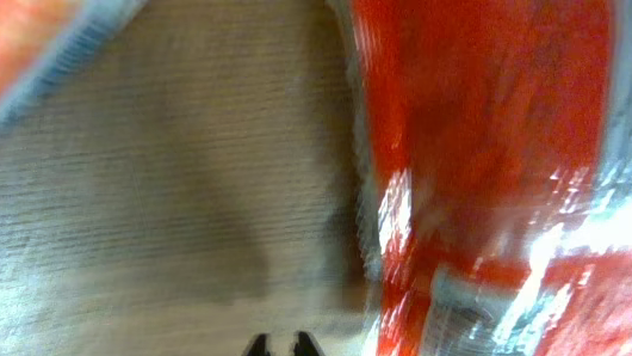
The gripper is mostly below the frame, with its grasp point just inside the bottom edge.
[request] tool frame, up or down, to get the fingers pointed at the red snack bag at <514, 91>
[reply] Shift up.
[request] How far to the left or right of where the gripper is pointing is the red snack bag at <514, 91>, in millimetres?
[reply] Something like 48 mm right.
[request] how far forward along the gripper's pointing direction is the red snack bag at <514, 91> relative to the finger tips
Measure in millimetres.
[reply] 12 mm ahead.
